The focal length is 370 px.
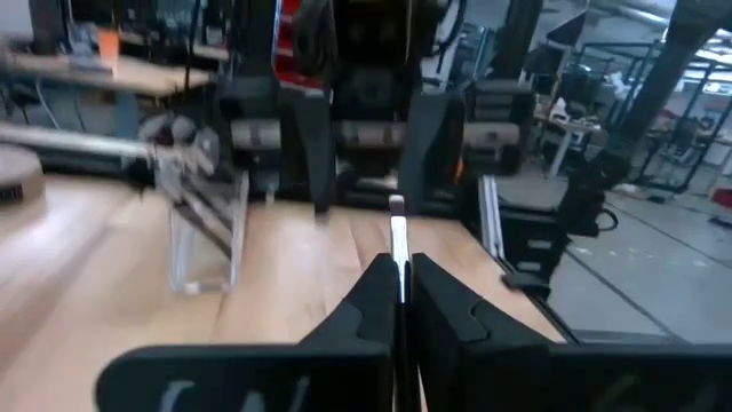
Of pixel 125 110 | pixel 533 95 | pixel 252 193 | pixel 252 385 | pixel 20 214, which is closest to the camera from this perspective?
pixel 252 385

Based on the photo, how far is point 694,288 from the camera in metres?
2.617

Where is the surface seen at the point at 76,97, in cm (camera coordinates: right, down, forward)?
(-147.2, -55.8, 183.9)

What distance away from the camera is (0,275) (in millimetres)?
297

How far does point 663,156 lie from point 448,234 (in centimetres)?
492.3

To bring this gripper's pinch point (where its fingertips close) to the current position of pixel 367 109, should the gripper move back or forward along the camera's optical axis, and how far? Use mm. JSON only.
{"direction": "forward", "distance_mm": 110}

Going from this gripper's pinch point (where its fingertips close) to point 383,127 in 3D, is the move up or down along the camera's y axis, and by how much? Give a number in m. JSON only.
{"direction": "up", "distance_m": 0.067}

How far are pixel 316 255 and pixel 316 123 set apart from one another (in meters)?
0.253

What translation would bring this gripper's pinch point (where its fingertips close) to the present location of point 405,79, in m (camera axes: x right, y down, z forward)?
(0.011, -0.095, 0.107)

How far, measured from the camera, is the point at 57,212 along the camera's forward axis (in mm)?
398

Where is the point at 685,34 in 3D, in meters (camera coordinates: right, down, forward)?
(0.453, -0.249, 0.525)

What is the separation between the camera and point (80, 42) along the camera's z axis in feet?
5.491

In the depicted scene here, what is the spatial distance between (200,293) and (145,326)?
54 millimetres

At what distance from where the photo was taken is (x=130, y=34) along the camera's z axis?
220.0 cm

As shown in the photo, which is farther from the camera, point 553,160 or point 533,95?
point 553,160

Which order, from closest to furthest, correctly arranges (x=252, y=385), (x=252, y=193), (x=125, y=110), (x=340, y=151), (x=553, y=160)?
(x=252, y=385) → (x=340, y=151) → (x=252, y=193) → (x=125, y=110) → (x=553, y=160)

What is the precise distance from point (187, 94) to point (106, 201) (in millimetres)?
1539

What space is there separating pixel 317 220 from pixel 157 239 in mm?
195

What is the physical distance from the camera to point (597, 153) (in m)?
0.615

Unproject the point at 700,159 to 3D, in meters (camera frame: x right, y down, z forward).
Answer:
(3.664, -0.545, 4.049)

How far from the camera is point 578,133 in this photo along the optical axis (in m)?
4.160

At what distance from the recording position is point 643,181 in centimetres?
424.5

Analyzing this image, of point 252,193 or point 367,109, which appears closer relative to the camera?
point 367,109

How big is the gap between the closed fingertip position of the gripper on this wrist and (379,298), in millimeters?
34

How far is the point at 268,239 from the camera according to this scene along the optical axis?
17.12 inches

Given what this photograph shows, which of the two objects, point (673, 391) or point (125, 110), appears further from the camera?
point (125, 110)

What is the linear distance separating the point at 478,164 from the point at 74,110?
230.2cm
